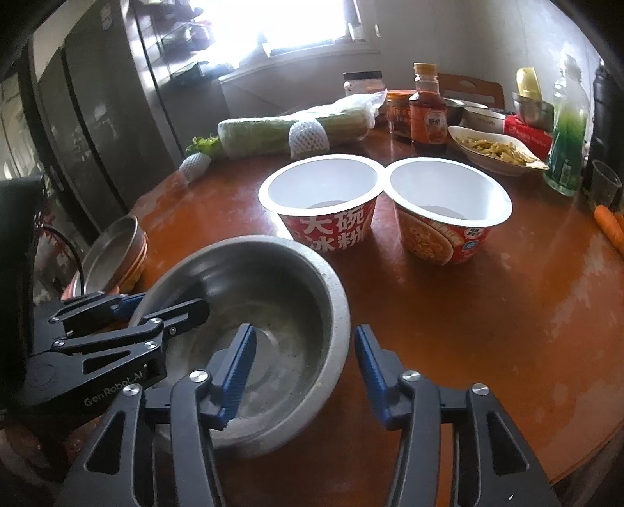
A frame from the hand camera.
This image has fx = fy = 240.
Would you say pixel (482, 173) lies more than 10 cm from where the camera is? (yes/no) Yes.
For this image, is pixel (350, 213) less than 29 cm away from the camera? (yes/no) Yes.
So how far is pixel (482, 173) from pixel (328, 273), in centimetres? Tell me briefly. 17.2 cm
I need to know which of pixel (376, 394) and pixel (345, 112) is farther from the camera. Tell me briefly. Looks like pixel (345, 112).
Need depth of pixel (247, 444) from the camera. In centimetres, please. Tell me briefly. 7.4 cm.
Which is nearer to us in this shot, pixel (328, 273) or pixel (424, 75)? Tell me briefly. Pixel (328, 273) is nearer.
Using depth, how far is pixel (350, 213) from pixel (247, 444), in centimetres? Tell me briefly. Approximately 15.1 cm.
